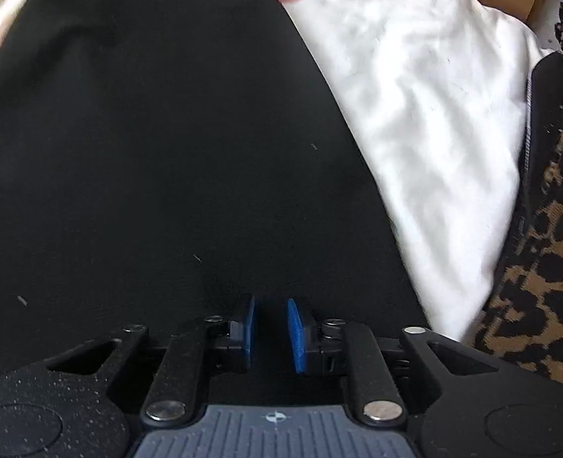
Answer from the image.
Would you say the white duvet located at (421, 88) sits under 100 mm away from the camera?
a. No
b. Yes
a
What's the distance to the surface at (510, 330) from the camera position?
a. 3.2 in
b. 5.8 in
b
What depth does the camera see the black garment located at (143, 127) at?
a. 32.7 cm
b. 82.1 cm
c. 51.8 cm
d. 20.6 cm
d
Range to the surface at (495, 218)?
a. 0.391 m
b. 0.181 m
b
